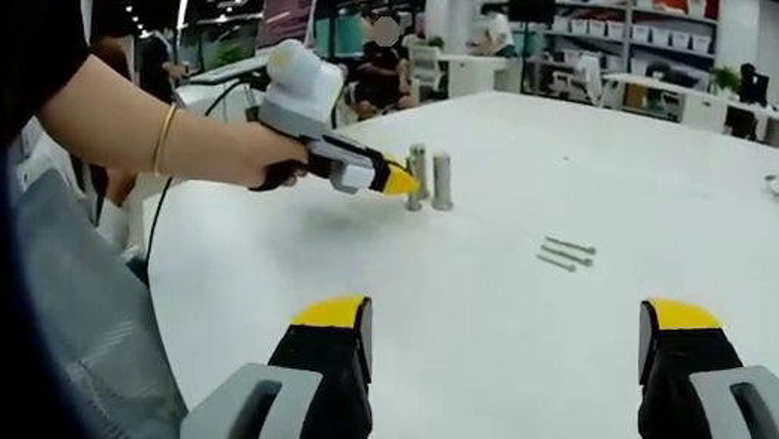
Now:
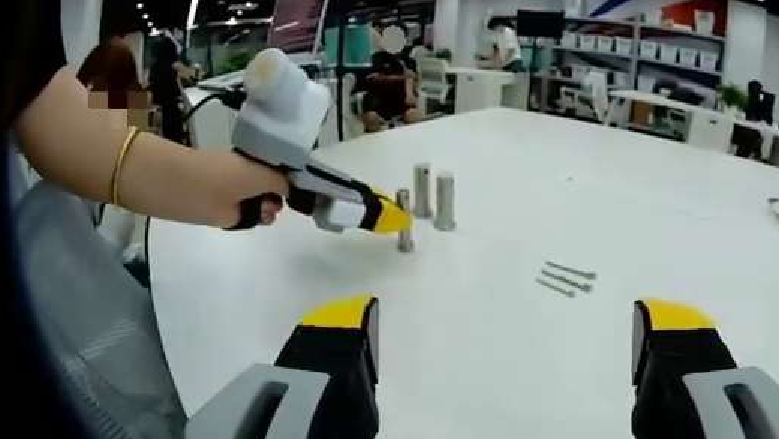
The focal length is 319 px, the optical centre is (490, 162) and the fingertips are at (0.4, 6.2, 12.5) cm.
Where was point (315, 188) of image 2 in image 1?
[331, 155]
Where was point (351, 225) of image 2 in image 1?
[363, 187]
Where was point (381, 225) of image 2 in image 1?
[389, 188]
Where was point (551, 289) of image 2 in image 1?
[551, 265]
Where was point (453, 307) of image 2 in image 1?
[452, 284]
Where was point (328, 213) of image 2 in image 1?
[342, 177]
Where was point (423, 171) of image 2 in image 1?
[418, 151]
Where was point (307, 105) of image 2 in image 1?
[322, 85]
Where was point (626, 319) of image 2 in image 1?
[633, 316]
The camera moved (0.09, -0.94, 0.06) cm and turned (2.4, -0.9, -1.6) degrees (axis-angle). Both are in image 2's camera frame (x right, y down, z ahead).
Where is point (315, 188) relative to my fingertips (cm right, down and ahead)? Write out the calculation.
Same point in image 1: (331, 155)
Lens distortion: too large to triangulate
Depth ≈ 21.0 cm
Right of the camera ≈ -13.0 cm
Down from the camera ≈ 1.9 cm
Offset = (right, down, depth) - fingertips = (-13.0, 1.9, 21.0) - (0.4, 6.2, 12.5) = (-13.4, -4.3, 8.5) cm
Is that point where the fingertips would close? no
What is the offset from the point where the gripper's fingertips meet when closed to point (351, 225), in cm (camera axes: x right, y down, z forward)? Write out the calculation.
Same point in image 1: (363, 187)
Lens distortion: too large to triangulate
Depth ≈ 23.5 cm
Right of the camera ≈ -11.2 cm
Down from the camera ≈ 5.0 cm
Offset = (right, down, depth) - fingertips = (-11.2, 5.0, 23.5) - (0.4, 6.2, 12.5) = (-11.6, -1.2, 11.0) cm
Is that point where the fingertips would close? no
